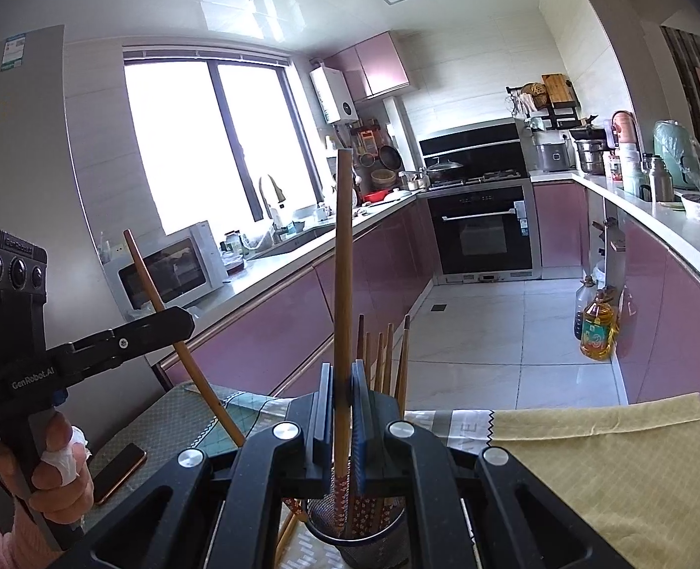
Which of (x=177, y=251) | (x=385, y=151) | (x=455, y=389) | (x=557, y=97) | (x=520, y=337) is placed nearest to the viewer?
(x=177, y=251)

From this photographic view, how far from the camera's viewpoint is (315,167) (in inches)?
87.50

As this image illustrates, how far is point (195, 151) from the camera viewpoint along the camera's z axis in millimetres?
1383

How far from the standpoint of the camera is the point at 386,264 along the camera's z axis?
1.71m

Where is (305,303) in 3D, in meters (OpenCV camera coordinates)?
(-0.163, 0.070, 1.121)

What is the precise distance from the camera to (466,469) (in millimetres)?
64

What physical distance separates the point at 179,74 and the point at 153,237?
40.26 inches

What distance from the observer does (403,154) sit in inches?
97.09

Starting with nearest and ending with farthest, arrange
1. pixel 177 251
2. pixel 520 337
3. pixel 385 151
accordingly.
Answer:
pixel 177 251, pixel 520 337, pixel 385 151

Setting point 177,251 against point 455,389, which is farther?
point 455,389

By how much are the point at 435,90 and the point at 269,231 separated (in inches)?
73.75

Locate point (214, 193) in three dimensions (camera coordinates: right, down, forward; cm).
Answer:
(-73.2, -50.1, 150.2)

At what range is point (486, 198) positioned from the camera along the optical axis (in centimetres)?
190.2

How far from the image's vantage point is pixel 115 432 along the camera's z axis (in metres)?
0.43

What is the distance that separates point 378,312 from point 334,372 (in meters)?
1.52

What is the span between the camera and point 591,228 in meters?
1.38

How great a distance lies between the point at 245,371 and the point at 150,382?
13.80 inches

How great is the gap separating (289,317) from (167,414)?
1.985 feet

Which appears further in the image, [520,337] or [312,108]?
[312,108]

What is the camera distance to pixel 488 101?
1.96m

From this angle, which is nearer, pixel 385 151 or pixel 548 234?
pixel 548 234

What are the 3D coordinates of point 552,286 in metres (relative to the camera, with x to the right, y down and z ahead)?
(1.408, 0.003, 1.784)

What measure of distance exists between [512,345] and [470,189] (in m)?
1.09
